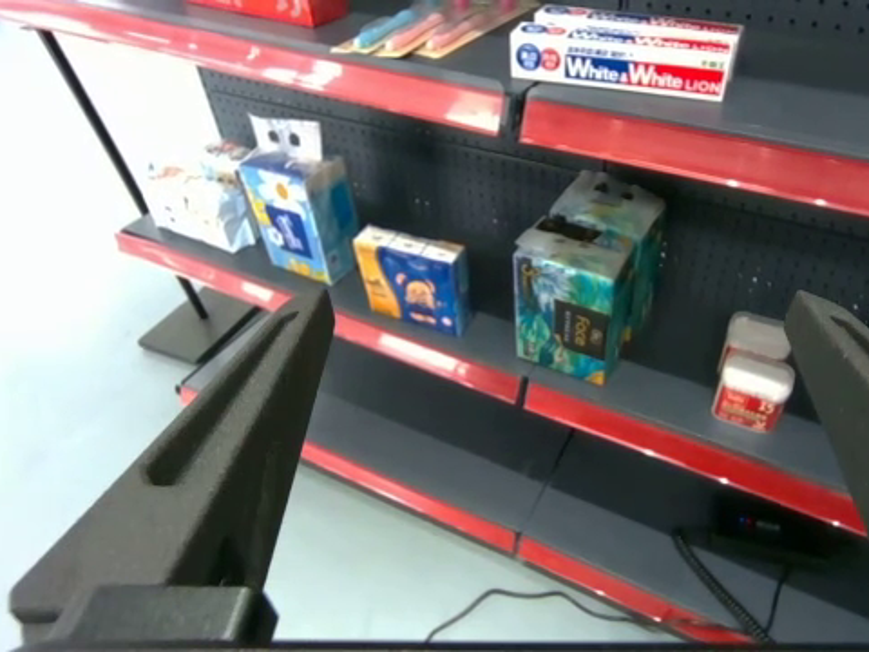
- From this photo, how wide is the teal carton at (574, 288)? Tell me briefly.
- From the image, the width of the teal carton at (574, 288) is estimated at 14.3 cm.
